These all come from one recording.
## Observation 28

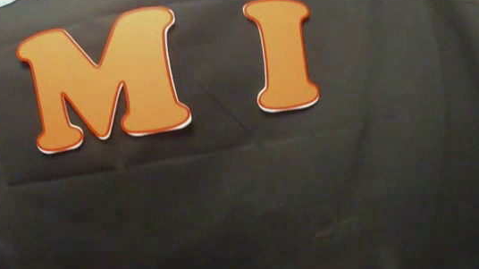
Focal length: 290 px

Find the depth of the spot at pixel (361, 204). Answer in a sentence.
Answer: Its depth is about 0.806 m.
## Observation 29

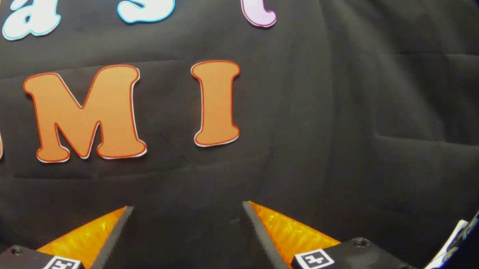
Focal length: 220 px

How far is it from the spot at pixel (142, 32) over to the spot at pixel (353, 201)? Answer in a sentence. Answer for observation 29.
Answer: I get 1.272 m.
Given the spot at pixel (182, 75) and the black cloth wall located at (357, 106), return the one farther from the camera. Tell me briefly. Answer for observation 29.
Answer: Farther: the black cloth wall located at (357, 106)
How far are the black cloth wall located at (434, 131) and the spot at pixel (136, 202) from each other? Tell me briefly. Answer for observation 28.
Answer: Estimated: 0.978 m.
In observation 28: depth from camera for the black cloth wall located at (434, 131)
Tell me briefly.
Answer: Roughly 0.860 m.
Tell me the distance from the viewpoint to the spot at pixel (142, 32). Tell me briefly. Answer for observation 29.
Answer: 0.615 m or so.
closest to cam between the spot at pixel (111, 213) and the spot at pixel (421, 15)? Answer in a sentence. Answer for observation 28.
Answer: The spot at pixel (111, 213) is the nearer one.
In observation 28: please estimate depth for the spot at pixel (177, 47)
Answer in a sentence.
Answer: It's about 0.643 m away.
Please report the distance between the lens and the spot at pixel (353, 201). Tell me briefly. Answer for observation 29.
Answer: Roughly 1.012 m from the viewpoint.
